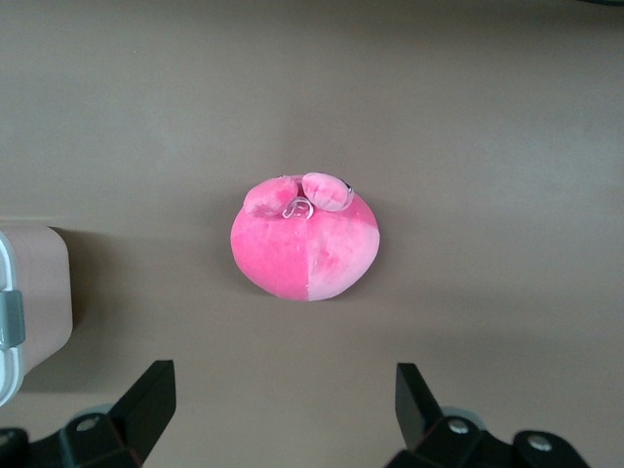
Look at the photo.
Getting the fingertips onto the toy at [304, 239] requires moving 0.00 m to the right, 0.03 m up and 0.26 m forward.
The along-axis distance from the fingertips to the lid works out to 0.26 m.
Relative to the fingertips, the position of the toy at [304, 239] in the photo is higher.
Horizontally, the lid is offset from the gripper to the left.
